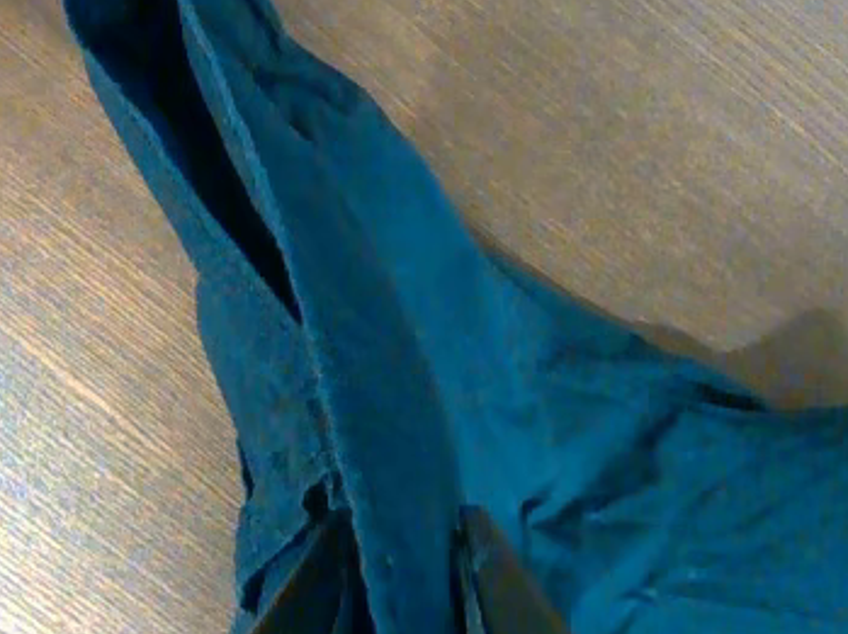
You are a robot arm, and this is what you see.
What's the approach-axis offset to the dark blue garment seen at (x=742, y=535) from the fingertips? -> Estimated 0.164 metres.
Where does the dark blue garment sit, left or right, with respect to the gripper? -> It's right for the dark blue garment.
